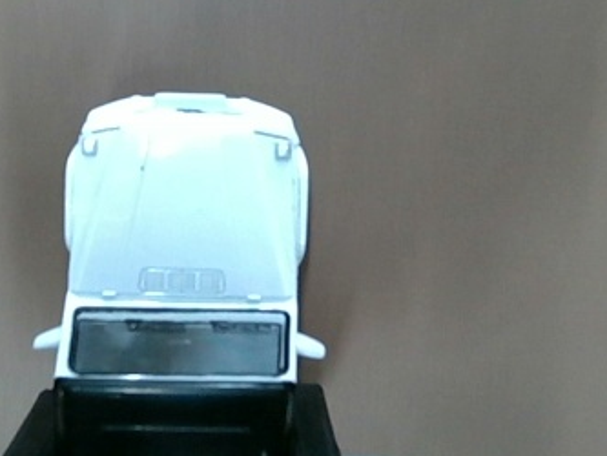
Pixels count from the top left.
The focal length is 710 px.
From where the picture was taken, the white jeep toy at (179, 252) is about 0.140 m away.
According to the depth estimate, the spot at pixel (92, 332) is 0.135 m from the camera.
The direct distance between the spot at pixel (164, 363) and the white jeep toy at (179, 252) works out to 0.021 m.
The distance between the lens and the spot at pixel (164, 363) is 0.135 m.
